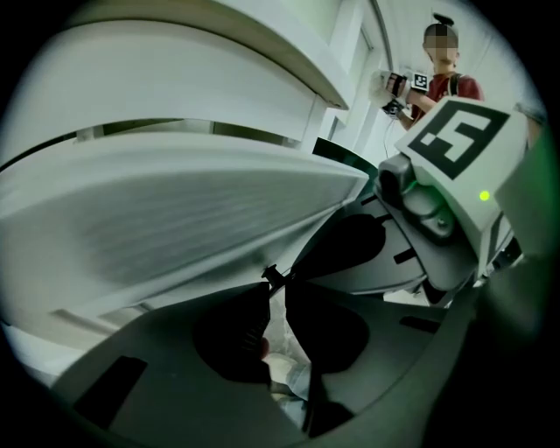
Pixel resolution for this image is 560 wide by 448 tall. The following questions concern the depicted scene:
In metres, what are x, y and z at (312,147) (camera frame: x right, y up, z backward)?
(0.067, 0.150, -0.239)

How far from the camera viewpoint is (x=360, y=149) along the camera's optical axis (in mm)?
1981

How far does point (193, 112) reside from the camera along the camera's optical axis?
0.301 ft

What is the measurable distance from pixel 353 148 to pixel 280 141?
215.9 cm

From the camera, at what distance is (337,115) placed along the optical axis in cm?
130.2

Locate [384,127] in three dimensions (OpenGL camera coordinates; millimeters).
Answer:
(2014, 1825, -1798)

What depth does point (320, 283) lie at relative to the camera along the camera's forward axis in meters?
0.082

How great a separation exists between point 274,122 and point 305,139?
79 mm

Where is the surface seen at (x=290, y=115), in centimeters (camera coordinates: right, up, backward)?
(1.6, 16.2, -16.7)

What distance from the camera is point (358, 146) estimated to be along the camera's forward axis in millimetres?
1853

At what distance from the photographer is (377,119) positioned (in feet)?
5.861

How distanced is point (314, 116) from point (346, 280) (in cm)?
25.6

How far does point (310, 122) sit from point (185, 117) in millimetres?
196

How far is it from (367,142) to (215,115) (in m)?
3.001

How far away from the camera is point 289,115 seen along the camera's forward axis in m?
0.167

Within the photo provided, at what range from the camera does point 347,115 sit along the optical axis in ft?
4.695

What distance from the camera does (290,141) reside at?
8.19 inches
